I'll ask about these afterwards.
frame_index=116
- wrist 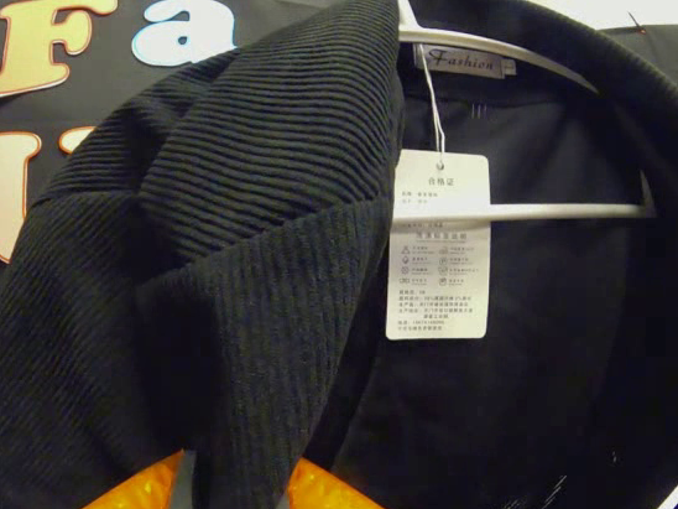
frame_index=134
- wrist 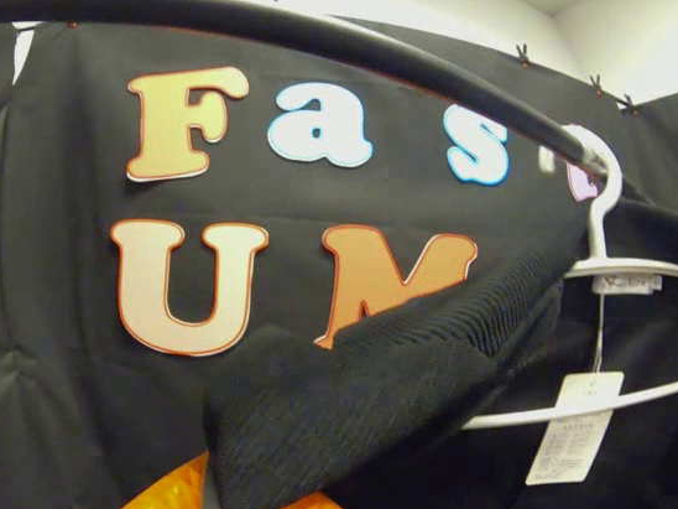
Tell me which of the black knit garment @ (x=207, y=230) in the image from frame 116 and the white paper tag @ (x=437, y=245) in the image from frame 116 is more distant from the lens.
white paper tag

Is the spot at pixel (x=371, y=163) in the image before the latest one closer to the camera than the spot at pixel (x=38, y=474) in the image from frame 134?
Yes

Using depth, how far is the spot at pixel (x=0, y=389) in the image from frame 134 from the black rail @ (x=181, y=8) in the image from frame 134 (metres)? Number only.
0.972

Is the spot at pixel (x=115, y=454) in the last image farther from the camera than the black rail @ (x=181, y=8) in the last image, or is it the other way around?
spot at pixel (x=115, y=454) in the last image

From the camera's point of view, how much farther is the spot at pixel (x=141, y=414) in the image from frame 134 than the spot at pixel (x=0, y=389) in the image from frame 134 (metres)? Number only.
0.196

